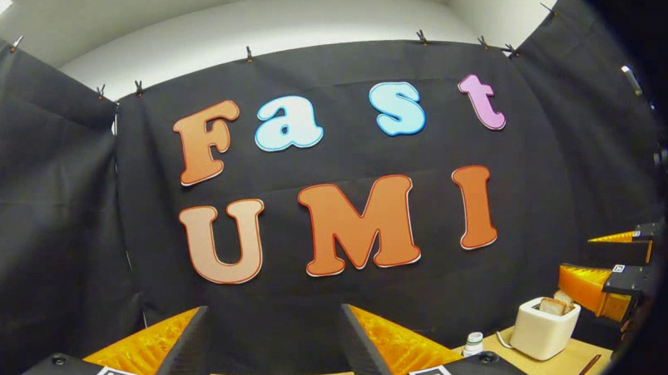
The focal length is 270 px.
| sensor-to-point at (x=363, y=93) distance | 87.8 centimetres. |
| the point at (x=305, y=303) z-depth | 72.8 centimetres. |
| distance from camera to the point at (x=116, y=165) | 82.8 centimetres. |
